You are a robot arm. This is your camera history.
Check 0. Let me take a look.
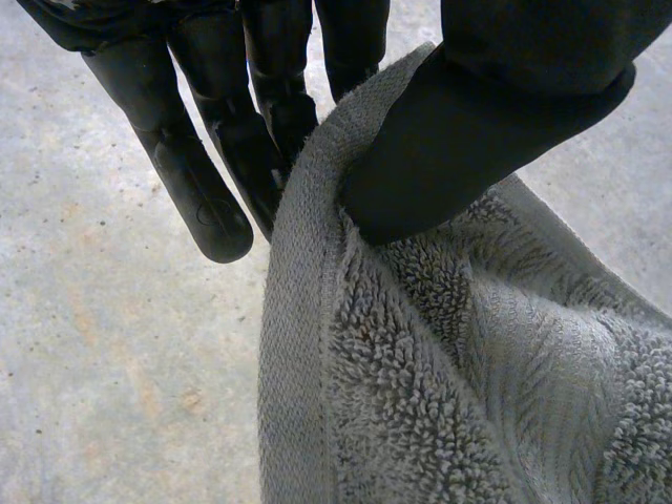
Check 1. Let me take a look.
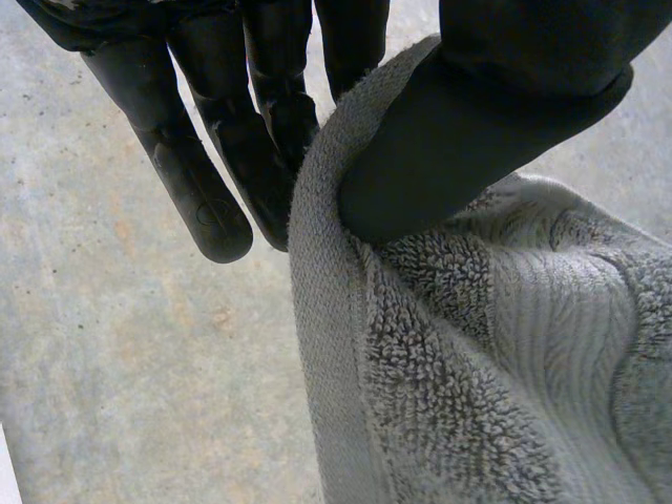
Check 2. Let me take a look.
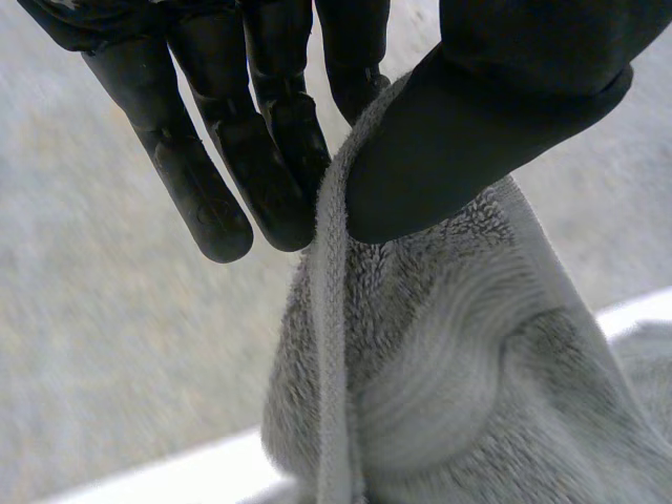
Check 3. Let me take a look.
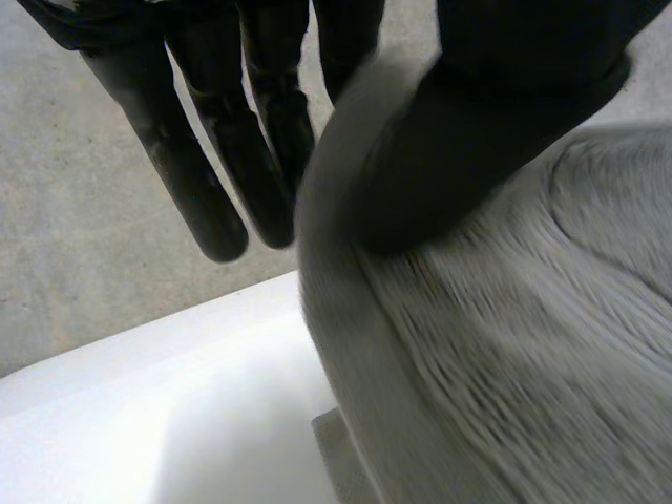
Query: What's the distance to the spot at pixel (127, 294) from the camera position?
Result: 48.9 cm
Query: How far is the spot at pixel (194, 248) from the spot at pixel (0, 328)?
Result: 22.6 cm
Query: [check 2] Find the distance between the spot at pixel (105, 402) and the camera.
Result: 49.0 cm
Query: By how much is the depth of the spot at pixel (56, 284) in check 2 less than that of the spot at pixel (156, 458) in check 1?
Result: 10.7 cm
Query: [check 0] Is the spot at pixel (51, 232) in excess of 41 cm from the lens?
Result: yes
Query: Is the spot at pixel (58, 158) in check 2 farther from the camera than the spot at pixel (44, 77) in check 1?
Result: no
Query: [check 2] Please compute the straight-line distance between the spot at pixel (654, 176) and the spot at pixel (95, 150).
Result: 100.5 cm
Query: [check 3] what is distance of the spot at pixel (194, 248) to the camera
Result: 50.3 cm
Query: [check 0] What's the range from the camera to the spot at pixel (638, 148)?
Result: 99.0 cm
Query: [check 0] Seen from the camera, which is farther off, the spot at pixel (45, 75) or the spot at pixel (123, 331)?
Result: the spot at pixel (45, 75)
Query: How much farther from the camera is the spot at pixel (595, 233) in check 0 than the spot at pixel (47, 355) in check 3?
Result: 39.5 cm
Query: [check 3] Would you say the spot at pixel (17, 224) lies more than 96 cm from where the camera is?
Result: no
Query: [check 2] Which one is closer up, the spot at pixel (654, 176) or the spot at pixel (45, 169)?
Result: the spot at pixel (45, 169)
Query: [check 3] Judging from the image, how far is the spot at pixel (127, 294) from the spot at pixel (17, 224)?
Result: 13.5 cm
